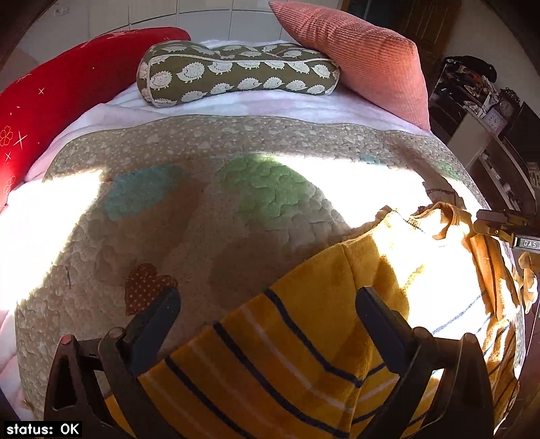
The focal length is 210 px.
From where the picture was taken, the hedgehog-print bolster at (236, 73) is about 0.280 m away.
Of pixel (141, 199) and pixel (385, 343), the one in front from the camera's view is pixel (385, 343).
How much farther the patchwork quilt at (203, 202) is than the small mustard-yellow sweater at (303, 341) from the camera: 0.060 m.
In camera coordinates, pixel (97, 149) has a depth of 0.190 m.
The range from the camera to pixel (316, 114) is 0.322 m.
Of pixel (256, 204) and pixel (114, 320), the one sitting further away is pixel (256, 204).
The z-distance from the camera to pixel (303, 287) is 0.146 m.
